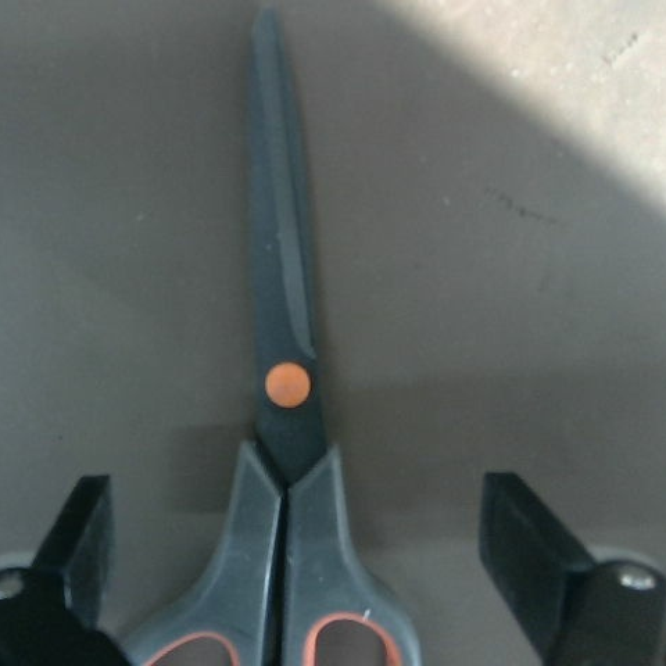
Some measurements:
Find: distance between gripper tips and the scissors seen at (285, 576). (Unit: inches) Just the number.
0.8
